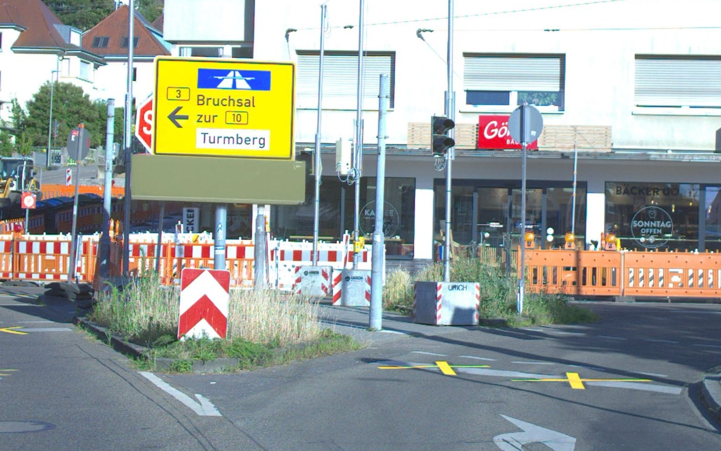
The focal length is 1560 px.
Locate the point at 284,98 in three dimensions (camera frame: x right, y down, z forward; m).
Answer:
(-0.91, -1.51, 18.77)

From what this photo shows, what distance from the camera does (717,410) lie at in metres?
13.7

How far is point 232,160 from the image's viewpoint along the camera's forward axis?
18716 mm

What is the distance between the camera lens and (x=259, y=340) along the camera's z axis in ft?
56.4

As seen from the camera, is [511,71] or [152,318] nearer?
[152,318]

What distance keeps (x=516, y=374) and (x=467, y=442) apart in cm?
527

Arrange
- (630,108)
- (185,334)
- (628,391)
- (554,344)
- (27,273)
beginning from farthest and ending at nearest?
(630,108), (27,273), (554,344), (185,334), (628,391)

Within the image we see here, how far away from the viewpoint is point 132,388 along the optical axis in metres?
14.5

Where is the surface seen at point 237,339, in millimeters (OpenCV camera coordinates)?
(-1286, 1183, 16381)

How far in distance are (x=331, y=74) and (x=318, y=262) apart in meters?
6.17

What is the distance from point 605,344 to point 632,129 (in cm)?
1811

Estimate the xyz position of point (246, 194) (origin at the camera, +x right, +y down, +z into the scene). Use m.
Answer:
(-1.37, -0.37, 18.69)

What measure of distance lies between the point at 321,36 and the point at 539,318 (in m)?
17.3

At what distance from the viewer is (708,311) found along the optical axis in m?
28.3

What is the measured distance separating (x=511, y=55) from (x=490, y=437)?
2784 cm

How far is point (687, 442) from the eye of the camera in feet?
38.2

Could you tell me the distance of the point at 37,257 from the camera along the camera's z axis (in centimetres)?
3543

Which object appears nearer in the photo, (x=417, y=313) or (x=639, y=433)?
(x=639, y=433)

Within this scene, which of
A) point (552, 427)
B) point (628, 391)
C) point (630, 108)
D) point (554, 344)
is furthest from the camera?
point (630, 108)

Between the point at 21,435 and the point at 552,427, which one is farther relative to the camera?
the point at 552,427

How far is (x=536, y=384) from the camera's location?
15.3 metres

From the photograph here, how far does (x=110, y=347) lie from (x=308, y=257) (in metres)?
16.5

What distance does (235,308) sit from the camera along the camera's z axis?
16394mm
